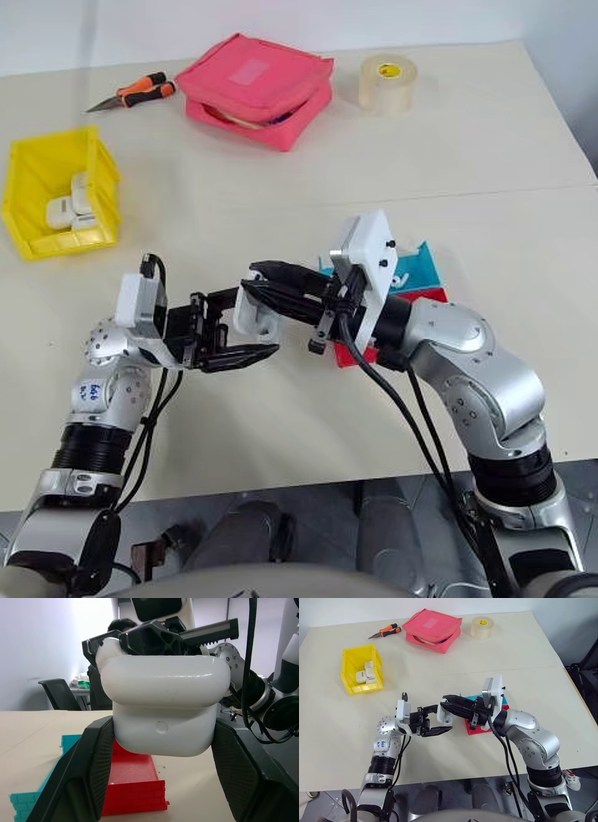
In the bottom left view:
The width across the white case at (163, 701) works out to 5.2 centimetres.
